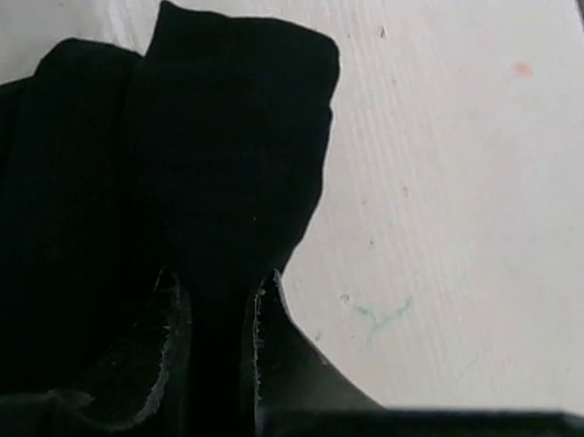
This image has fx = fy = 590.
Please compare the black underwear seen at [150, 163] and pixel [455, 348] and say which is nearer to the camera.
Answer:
the black underwear seen at [150, 163]
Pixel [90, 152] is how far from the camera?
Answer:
The camera is 13.9 centimeters from pixel [90, 152].
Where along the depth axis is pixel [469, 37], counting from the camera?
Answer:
Roughly 22.9 centimeters.
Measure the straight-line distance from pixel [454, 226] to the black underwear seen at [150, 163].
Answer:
12.5 centimeters
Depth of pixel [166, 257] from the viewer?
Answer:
Pixel [166, 257] sits about 13.3 centimeters away.
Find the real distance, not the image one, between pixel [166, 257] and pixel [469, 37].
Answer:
The distance is about 15.8 centimeters.
